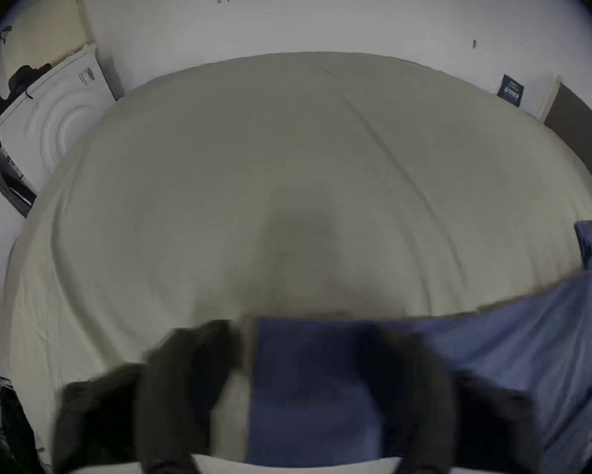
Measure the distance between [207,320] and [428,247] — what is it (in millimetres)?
156

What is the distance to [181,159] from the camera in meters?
0.195

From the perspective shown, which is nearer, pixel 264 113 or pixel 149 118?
pixel 264 113

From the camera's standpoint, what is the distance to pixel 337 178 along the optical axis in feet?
0.533

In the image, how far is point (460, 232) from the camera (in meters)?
0.131

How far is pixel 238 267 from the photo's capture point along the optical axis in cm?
12.9

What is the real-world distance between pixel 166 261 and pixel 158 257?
0.010 metres

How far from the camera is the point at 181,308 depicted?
0.382ft

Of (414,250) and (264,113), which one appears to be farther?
(264,113)

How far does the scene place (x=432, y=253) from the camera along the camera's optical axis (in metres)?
0.125

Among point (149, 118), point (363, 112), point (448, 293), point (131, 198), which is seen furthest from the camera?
point (149, 118)

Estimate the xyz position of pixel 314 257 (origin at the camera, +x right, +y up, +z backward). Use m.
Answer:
(0.011, -0.013, -0.129)

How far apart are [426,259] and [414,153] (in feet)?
0.394

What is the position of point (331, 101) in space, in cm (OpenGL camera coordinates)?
(4.9, 18.5, -24.1)

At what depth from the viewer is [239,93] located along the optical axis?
28.4cm

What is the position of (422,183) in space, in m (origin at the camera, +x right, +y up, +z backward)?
(0.112, 0.048, -0.157)

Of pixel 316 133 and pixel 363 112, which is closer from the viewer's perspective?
pixel 316 133

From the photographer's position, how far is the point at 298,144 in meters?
0.189

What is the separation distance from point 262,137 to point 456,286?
220 mm

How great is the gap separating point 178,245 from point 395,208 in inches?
6.60

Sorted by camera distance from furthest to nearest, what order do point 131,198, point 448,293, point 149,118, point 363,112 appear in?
point 149,118, point 363,112, point 131,198, point 448,293

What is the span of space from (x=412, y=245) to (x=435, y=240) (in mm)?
22

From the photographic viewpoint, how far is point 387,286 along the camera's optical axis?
11.7 centimetres
